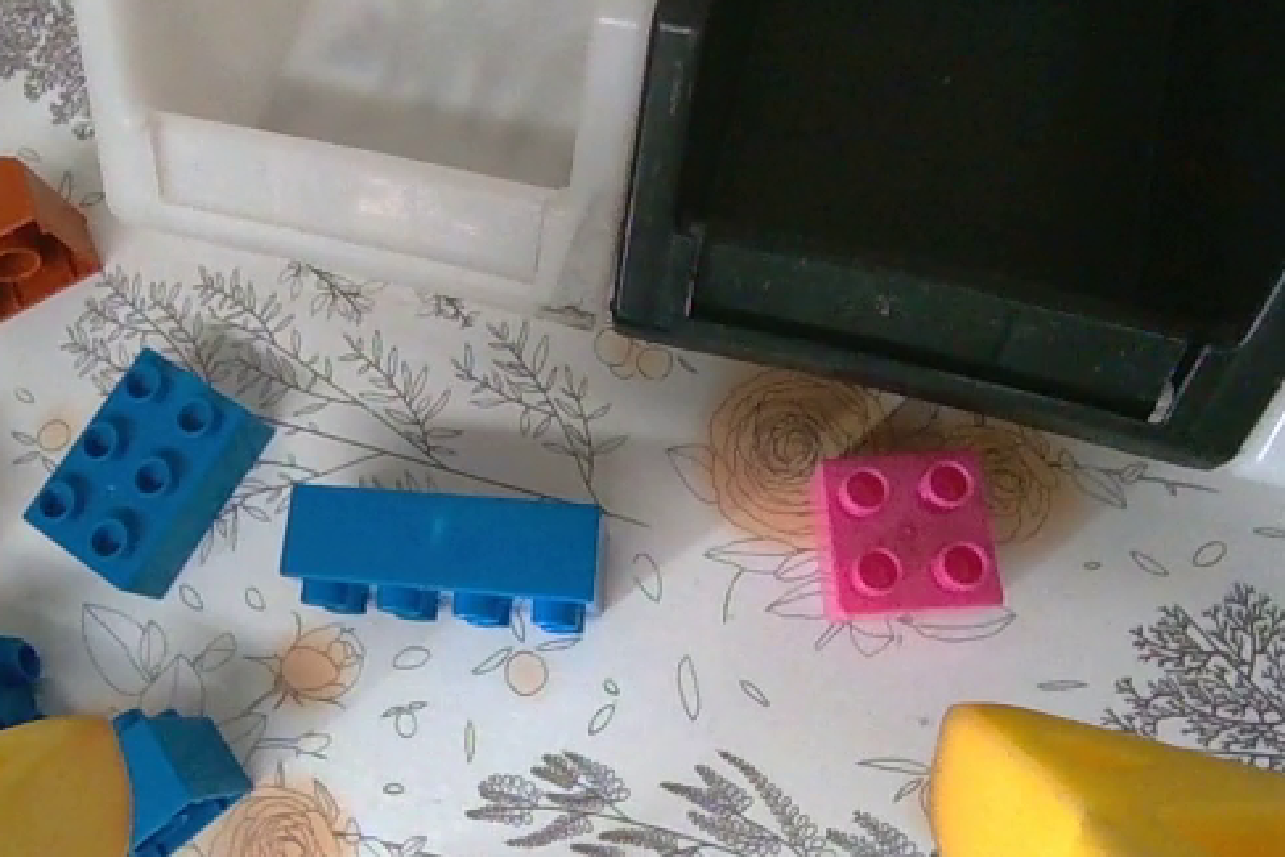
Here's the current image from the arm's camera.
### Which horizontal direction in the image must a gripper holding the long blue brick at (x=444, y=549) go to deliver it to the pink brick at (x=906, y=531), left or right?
right

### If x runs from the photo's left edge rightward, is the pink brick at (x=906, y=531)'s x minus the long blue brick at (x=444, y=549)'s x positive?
yes

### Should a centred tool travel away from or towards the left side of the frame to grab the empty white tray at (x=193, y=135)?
towards

